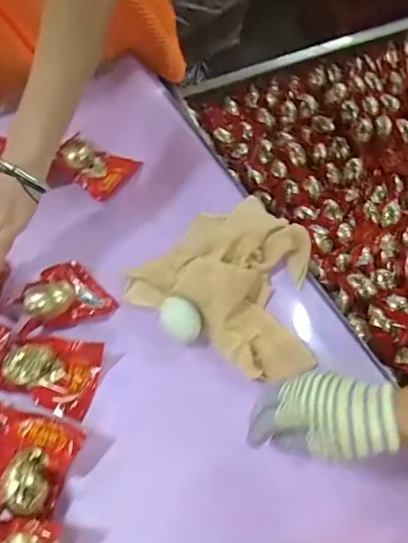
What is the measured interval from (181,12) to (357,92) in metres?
0.845

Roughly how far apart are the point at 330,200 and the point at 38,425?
1.957 ft

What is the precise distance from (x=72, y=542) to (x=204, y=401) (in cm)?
19.8

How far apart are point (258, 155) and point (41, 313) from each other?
0.519 metres

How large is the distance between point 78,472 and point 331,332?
12.99 inches

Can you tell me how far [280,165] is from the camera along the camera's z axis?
0.928m

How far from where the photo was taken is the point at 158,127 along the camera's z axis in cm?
76.0

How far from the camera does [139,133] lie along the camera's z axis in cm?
77.1

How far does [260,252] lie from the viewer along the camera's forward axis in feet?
2.050

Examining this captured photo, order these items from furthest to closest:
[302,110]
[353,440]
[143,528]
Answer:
[302,110] → [143,528] → [353,440]

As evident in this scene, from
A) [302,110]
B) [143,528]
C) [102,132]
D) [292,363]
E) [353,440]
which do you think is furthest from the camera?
[302,110]

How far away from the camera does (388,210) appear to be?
2.908 ft

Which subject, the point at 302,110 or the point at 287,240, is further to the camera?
the point at 302,110

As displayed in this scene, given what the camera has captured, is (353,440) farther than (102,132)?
No

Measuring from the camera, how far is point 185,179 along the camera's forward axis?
792mm

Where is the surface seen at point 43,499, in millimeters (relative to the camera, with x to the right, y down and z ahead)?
(-158, 227, 510)

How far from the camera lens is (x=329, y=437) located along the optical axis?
0.419 meters

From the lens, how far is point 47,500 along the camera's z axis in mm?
518

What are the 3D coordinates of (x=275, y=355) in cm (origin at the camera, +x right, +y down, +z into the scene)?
(8.4, 9.9, 59.0)

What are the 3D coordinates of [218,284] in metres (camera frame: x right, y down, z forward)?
(0.018, 0.016, 0.601)

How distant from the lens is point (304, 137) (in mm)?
946

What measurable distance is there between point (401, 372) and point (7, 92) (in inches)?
30.15

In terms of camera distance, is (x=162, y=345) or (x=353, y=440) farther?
(x=162, y=345)
